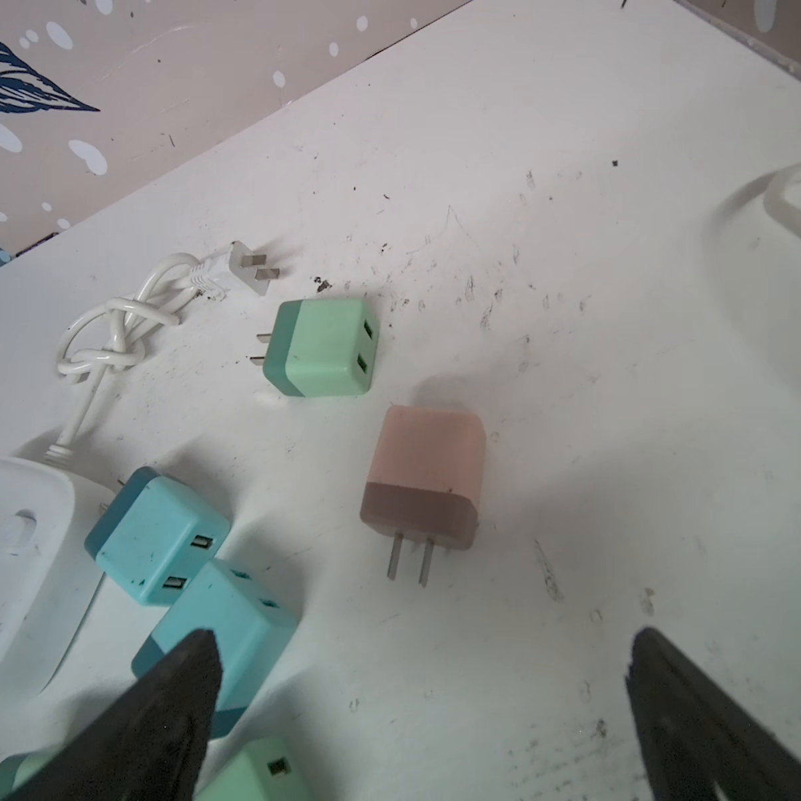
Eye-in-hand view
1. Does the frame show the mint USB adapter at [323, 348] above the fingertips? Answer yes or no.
Yes
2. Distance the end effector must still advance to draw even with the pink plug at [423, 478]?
About 7.4 centimeters
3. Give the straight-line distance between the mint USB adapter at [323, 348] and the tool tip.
About 13.9 centimeters
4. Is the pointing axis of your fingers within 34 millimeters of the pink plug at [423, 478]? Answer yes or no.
Yes
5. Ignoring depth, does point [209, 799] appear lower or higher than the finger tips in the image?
Lower
